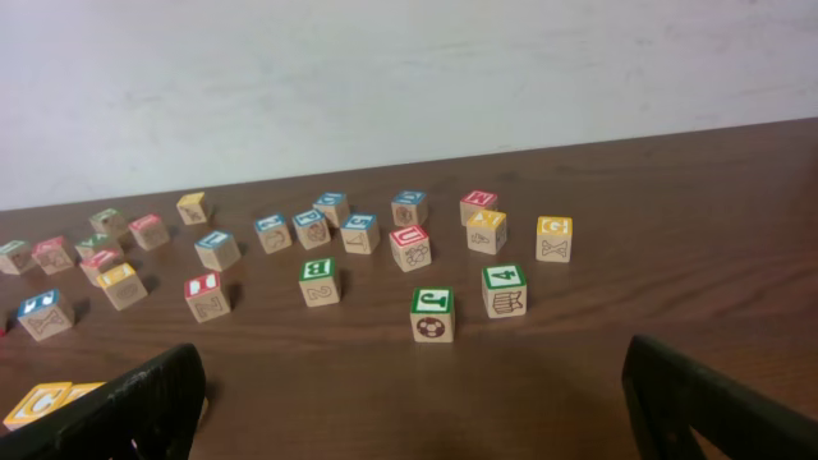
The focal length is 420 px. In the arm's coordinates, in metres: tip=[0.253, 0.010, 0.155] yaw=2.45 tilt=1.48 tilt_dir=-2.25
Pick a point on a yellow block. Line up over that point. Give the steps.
Yellow block: at (552, 225)
Where the gripper would land: below the image
Offset right in the image ~ 0.116 m
Offset up in the image ~ 0.264 m
Image right, in the arm's axes = (cos(yaw), sin(yaw)) = (cos(2.45), sin(2.45)) = (-0.770, 0.638)
Image up, in the arm's axes = (-sin(yaw), cos(yaw)) = (-0.638, -0.770)
Move = offset right * image right + offset up * image up = 0.116 * (-0.770, 0.638) + 0.264 * (-0.638, -0.770) = (-0.258, -0.129) m
Goal = tip + move = (0.253, 0.010) + (-0.258, -0.129) = (-0.005, -0.119) m
Distance to move = sqrt((-0.258)**2 + (-0.129)**2) = 0.288 m
Lined up already (within 0.02 m)? 0.288 >= 0.02, so no
